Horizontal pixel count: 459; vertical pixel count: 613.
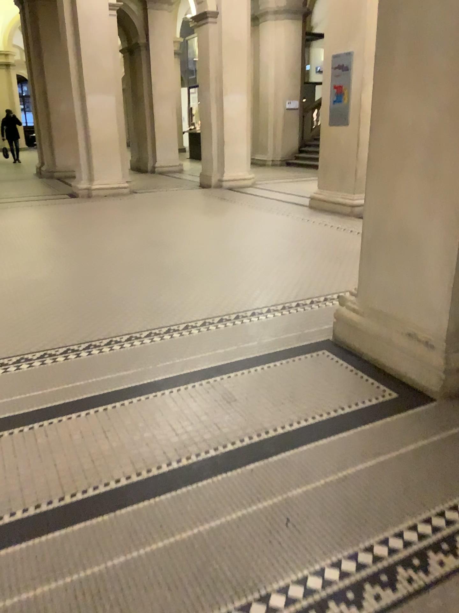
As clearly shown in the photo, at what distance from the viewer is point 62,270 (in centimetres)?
452

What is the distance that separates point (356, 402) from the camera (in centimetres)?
240

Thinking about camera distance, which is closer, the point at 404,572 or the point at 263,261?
the point at 404,572

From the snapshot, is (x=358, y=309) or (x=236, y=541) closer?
(x=236, y=541)

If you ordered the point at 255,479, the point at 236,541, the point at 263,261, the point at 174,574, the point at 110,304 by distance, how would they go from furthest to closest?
the point at 263,261, the point at 110,304, the point at 255,479, the point at 236,541, the point at 174,574

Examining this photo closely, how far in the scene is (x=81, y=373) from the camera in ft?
8.84

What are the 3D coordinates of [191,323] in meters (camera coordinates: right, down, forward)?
(-0.25, 0.16, 3.37)

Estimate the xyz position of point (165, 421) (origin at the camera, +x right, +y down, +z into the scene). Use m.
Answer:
(-0.28, 0.54, 2.25)

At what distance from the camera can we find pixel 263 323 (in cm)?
335

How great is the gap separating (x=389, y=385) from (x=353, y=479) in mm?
804

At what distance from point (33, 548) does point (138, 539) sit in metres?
0.32

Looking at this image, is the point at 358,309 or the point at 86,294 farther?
the point at 86,294

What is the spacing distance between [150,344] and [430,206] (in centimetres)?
171

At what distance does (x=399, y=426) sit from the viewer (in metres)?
2.19

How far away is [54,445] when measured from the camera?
6.81 feet

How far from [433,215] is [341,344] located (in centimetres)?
97

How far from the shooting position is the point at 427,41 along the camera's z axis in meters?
2.19

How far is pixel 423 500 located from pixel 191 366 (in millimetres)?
1379

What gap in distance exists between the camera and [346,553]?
1.55m

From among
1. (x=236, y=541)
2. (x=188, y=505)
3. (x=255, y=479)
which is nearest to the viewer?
(x=236, y=541)

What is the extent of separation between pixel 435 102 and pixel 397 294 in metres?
0.92

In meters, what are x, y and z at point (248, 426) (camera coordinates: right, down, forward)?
(0.09, 0.55, 2.21)

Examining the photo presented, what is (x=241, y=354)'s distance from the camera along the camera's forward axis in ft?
9.58
